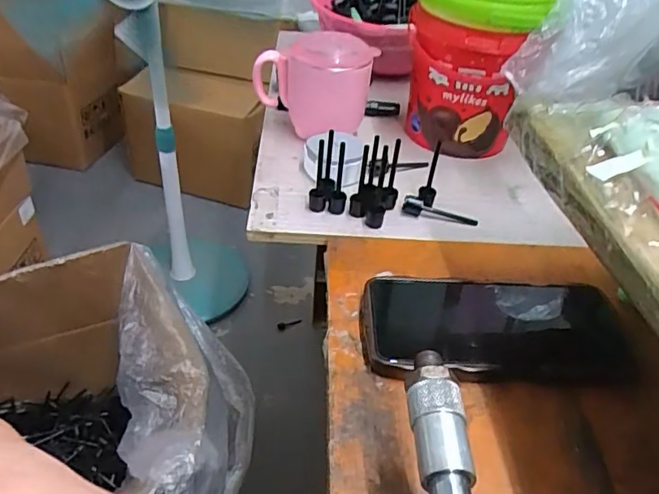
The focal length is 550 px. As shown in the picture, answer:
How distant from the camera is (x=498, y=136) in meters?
0.531

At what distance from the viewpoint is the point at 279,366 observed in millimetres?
1288

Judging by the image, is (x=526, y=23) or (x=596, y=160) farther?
(x=526, y=23)

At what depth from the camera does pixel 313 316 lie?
1282 millimetres

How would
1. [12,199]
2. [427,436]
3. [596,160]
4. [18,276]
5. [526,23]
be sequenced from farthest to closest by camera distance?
[12,199] → [18,276] → [526,23] → [596,160] → [427,436]

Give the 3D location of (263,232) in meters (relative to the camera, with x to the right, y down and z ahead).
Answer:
(-0.052, -0.011, 0.433)

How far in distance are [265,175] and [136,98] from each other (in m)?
1.217

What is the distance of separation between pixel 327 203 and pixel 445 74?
0.553 feet

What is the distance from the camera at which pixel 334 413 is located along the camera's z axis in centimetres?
30.7

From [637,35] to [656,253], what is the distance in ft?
1.016

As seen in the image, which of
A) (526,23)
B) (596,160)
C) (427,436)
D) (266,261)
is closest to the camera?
(427,436)

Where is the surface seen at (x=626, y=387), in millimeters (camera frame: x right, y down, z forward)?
(176, 84, 326)

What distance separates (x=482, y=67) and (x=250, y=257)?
1108 millimetres

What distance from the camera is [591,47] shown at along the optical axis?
443 mm

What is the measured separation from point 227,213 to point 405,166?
1.186 m

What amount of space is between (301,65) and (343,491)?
0.365m

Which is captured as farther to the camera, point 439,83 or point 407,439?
point 439,83

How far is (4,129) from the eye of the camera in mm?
1082

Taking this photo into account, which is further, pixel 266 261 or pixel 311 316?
pixel 266 261

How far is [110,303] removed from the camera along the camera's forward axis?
0.797 m

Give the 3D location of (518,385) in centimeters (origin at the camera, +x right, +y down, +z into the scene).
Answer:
(11.2, 8.2, 32.6)

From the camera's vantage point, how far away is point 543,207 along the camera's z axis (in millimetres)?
483

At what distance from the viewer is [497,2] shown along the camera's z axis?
45.1cm
